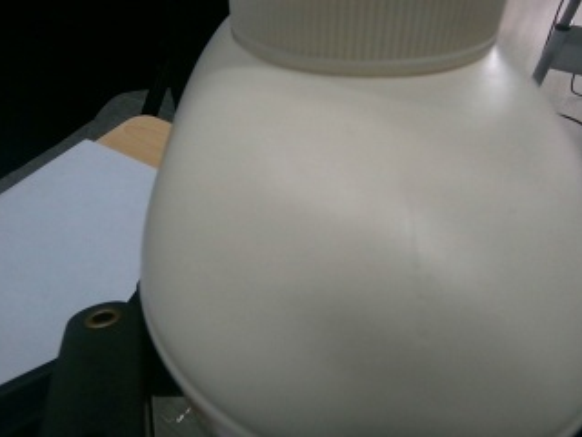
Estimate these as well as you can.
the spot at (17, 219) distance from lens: 35.1 centimetres
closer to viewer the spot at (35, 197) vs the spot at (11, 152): the spot at (35, 197)
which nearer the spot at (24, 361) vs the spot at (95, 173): the spot at (24, 361)
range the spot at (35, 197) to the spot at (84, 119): 118.3 centimetres
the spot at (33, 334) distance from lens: 27.8 centimetres
